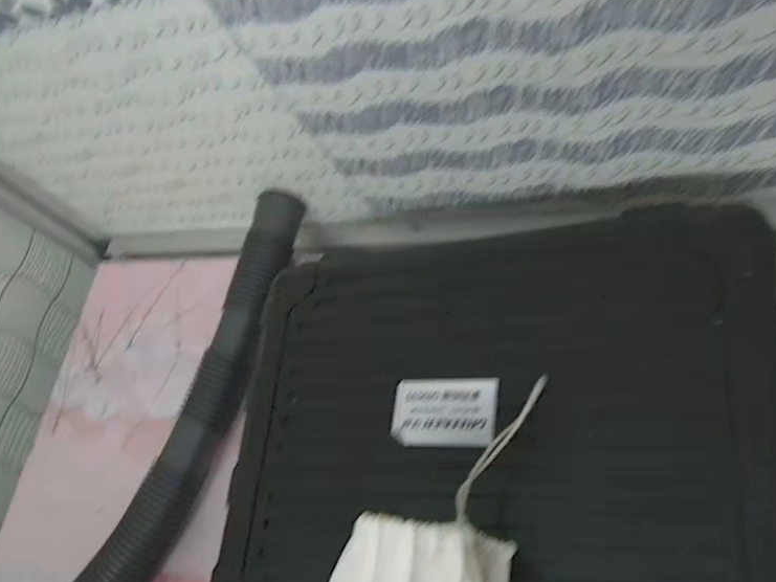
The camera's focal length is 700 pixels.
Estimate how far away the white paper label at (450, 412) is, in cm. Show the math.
Real size ~ 6.8 cm
Opposite edges: (393, 412), (494, 412)
Size in pixels = 494 - 393 = 101 px
Depth = focal length * real size / size in pixels = 700 * 6.8 / 101 = 47.1 cm
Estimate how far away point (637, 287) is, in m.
0.43
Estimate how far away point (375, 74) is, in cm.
48.1
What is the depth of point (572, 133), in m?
0.49
